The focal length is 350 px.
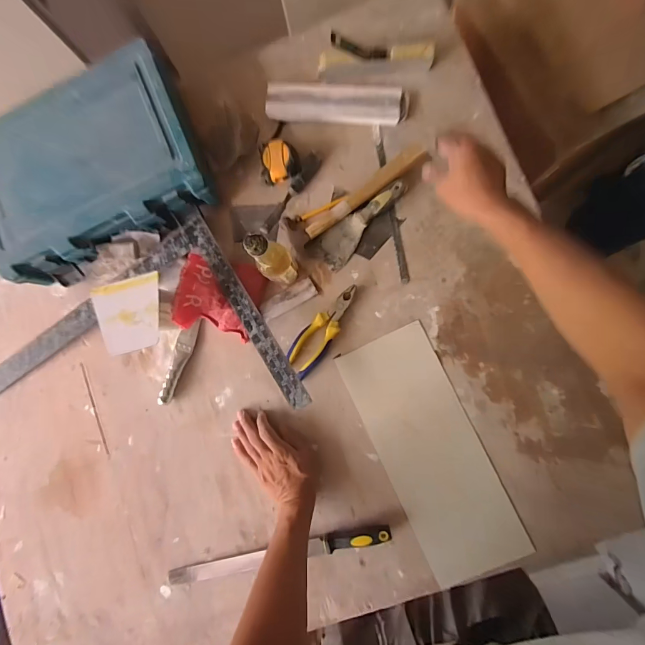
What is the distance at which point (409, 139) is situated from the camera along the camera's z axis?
66.3 centimetres

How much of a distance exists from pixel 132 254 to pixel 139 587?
625 mm

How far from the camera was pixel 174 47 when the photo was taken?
159.5 cm

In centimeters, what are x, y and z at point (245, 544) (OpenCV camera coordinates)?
(-14.2, 40.9, 65.3)

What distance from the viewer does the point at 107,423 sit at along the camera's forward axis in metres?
0.697

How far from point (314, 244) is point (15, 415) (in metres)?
0.692

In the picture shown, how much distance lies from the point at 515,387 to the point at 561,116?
2.250 feet

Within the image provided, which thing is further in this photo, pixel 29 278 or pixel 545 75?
pixel 545 75

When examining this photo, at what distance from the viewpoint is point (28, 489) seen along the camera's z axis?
70.6 cm

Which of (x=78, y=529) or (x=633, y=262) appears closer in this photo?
(x=78, y=529)

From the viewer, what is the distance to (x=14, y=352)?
0.754 metres

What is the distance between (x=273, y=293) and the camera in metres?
0.667

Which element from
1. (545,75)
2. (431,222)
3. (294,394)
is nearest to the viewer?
(294,394)

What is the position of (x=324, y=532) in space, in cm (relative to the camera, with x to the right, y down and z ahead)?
(0.3, 37.0, 62.5)

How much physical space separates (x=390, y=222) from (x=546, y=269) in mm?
304

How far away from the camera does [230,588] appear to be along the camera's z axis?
2.166 feet

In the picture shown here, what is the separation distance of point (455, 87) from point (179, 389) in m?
0.764

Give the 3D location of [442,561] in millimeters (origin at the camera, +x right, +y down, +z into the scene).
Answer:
(204, 407, 603)

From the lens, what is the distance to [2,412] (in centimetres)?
71.4

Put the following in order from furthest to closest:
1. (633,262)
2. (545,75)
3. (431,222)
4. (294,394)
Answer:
(633,262) → (545,75) → (431,222) → (294,394)

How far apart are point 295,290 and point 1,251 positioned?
0.524 metres

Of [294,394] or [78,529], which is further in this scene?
[78,529]

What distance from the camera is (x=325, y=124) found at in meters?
0.674
